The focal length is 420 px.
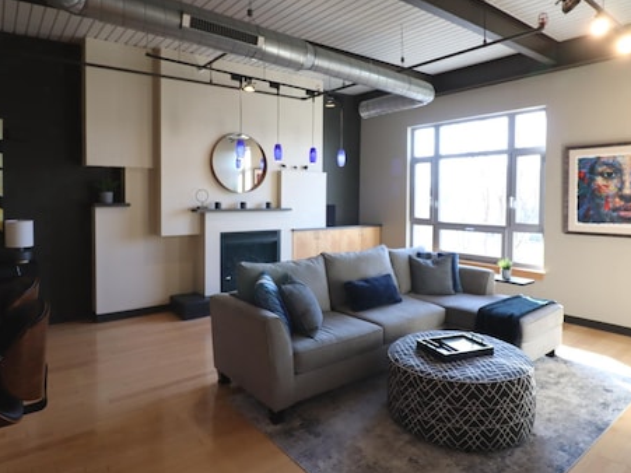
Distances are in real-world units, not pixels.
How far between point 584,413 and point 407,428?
1.31 m

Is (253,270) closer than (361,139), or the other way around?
(253,270)

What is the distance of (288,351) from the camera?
2899 mm

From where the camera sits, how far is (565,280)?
5040 millimetres

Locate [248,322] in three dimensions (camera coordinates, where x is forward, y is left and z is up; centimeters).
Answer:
(305, 46, -60)

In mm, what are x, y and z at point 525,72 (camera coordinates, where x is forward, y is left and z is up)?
(5061, -2649, 2072)

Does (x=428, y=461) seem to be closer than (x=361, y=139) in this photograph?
Yes

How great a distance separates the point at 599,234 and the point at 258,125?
15.0ft

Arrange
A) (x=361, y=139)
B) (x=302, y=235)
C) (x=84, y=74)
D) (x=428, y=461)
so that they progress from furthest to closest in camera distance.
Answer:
(x=361, y=139), (x=302, y=235), (x=84, y=74), (x=428, y=461)

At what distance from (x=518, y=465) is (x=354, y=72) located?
4.00m

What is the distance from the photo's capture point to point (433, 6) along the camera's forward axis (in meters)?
3.39

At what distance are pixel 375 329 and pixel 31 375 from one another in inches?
90.7

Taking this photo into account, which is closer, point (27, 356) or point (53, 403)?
point (27, 356)

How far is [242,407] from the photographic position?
315 centimetres

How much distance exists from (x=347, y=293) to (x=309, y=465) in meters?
1.70

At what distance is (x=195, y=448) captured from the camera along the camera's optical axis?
2.68 metres

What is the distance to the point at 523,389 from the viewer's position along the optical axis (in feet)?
8.42

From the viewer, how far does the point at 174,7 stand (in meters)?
3.29

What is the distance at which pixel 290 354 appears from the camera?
291cm

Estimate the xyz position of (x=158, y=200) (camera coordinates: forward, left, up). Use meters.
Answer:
(5.40, 1.94, 0.45)

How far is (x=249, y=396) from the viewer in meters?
3.31

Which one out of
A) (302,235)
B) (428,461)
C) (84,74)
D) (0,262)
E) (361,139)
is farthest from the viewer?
(361,139)

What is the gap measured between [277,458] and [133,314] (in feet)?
11.8
